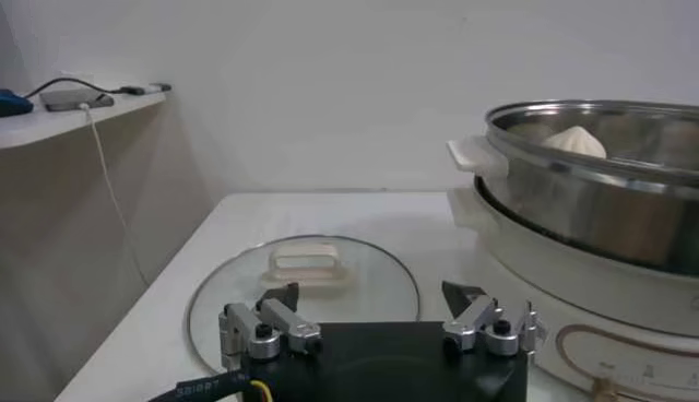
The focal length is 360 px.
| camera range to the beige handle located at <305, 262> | 0.445 m |
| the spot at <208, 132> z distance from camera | 0.722 m |
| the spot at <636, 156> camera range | 0.447 m |
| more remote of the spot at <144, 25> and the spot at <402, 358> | the spot at <144, 25> |
